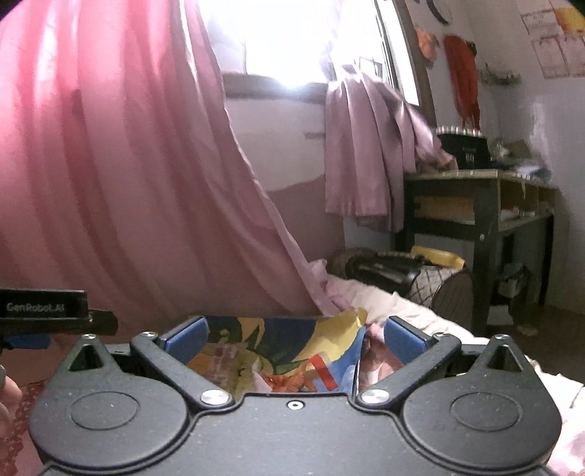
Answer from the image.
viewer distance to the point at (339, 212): 750 millimeters.
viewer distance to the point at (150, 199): 447 millimeters.
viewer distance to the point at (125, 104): 380 millimeters.
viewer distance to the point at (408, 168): 696 millimeters.
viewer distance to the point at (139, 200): 434 millimeters.
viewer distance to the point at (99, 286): 446 millimeters.
